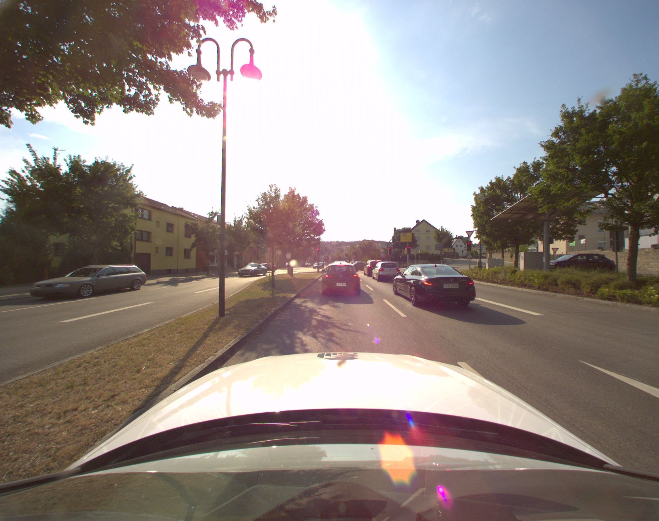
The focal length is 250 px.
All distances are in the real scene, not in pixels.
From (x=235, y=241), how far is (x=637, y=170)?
37462mm

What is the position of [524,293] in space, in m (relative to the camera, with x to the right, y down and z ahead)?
(8.36, 1.49, 10.84)

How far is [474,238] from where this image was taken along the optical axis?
31114 mm

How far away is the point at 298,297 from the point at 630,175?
12.9 meters

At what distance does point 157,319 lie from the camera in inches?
255

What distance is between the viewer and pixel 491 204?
19183mm

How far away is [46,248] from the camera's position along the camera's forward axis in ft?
68.7

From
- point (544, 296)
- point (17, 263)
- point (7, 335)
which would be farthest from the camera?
point (17, 263)

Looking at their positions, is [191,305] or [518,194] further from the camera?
[518,194]

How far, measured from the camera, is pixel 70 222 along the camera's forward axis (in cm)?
1397

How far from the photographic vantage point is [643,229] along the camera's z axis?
990 cm

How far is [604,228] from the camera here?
923 cm

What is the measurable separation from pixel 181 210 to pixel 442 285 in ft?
133

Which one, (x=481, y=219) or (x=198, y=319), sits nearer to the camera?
(x=198, y=319)

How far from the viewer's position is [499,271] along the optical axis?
18713mm

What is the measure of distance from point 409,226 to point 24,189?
5940cm

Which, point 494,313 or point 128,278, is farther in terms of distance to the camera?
point 128,278

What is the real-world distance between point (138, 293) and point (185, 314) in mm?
8113

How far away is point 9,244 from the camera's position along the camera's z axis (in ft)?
58.7

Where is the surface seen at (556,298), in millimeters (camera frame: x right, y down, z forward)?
(8341, 1469, 9228)

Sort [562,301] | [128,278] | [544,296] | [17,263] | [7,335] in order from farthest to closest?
[17,263] → [128,278] → [544,296] → [562,301] → [7,335]

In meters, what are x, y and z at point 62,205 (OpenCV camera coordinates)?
(-14.69, -2.84, 13.35)

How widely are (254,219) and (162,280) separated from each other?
572 inches
